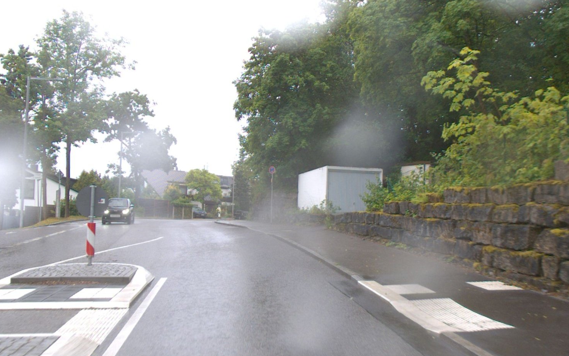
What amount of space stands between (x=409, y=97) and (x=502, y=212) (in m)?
26.9

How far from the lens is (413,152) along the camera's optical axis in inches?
1571

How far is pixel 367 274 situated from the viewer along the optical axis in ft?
35.1

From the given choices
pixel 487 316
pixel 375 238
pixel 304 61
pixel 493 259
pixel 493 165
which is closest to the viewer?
pixel 487 316

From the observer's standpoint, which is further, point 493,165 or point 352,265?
point 493,165

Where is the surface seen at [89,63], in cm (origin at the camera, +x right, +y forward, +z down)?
(-1435, 4629, -807)

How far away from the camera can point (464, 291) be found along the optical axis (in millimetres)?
8720

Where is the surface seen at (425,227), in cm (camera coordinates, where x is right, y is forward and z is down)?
(351, 1537, 116)

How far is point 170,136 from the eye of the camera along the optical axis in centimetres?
6834

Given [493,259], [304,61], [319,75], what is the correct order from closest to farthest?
[493,259], [304,61], [319,75]

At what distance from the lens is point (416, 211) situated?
16203mm

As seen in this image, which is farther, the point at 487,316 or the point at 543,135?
the point at 543,135

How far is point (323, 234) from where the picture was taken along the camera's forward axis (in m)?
19.9

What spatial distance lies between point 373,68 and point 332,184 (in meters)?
8.90

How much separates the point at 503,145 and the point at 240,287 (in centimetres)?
702

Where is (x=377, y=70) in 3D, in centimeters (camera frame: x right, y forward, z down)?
(366, 2441, -401)

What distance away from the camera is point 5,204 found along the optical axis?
488 centimetres

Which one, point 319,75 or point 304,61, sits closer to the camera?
point 304,61

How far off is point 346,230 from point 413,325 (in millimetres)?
14442

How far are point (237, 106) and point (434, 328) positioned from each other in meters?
33.7

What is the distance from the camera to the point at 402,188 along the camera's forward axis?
1922cm

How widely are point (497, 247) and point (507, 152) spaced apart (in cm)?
307

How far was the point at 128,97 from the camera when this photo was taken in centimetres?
6571
